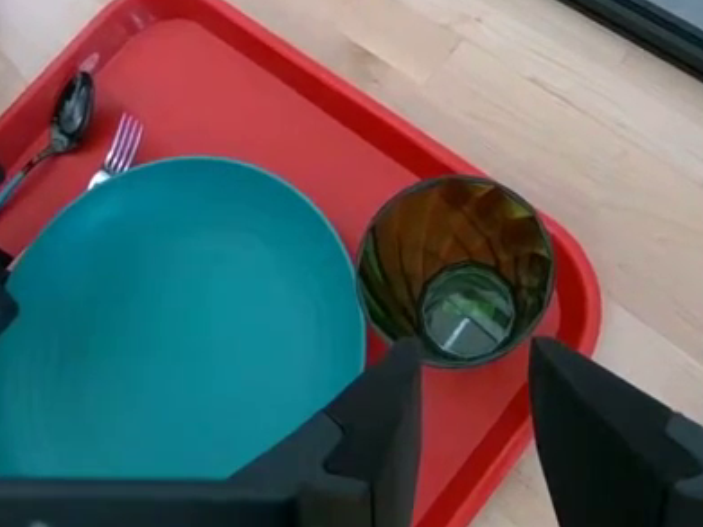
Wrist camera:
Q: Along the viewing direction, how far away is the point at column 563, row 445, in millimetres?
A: about 83 mm
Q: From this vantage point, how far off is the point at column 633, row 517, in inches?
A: about 2.4 in
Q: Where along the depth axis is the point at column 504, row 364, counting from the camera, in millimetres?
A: about 348 mm
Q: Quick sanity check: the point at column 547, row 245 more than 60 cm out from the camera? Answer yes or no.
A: no
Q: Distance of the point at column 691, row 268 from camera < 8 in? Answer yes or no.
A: no
